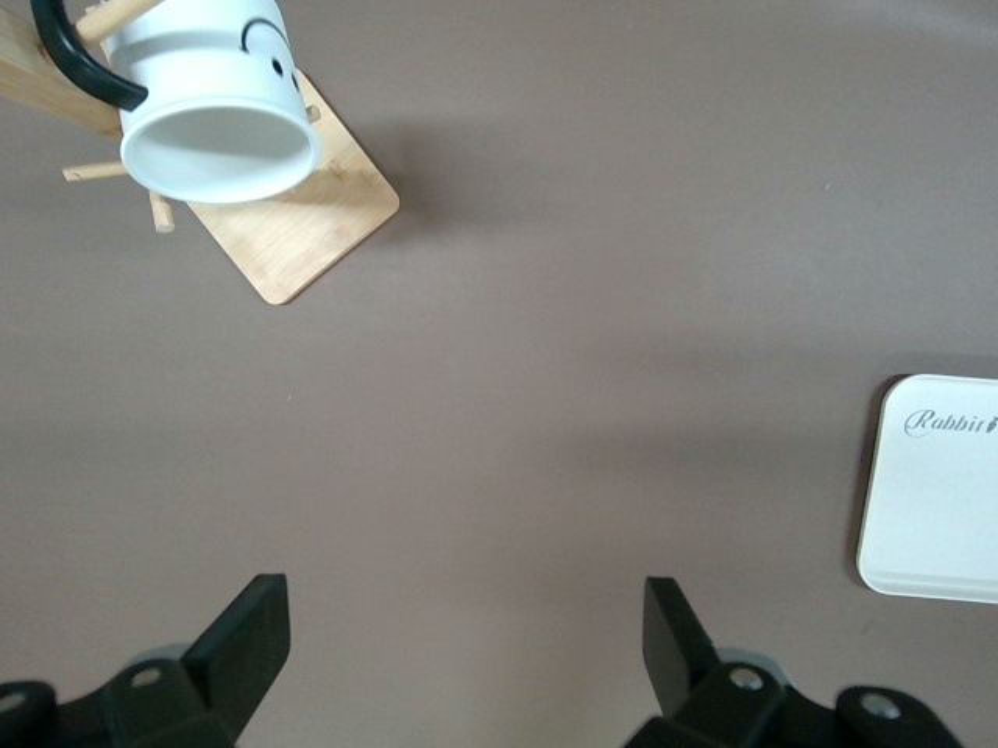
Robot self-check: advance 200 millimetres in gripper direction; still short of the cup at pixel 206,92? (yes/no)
no
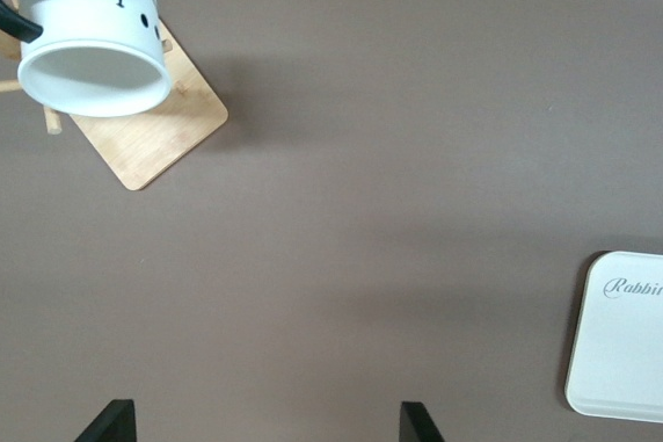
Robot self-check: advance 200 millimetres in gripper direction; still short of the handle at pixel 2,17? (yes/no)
no
